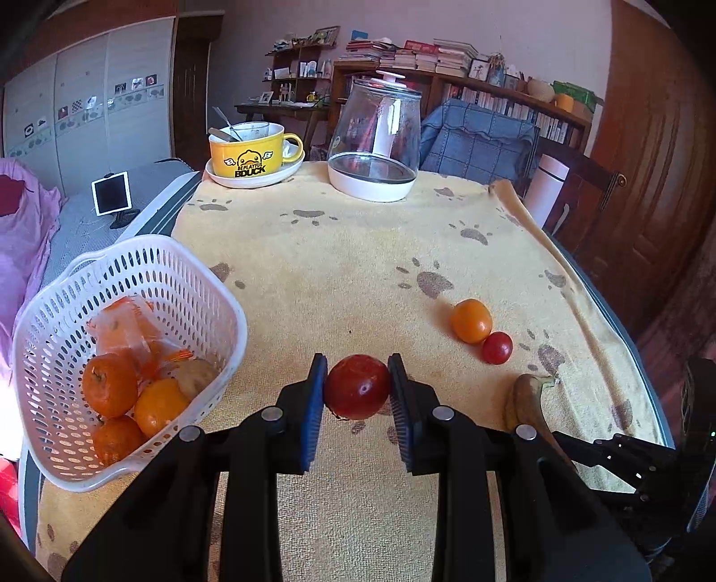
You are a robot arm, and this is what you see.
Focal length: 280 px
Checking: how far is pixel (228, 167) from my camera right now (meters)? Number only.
0.372

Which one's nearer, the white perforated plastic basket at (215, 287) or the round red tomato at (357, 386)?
round red tomato

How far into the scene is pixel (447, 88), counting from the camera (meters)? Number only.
1.107

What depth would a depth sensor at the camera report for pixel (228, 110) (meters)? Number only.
3.118

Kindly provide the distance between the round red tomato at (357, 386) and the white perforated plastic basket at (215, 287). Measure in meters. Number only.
0.107

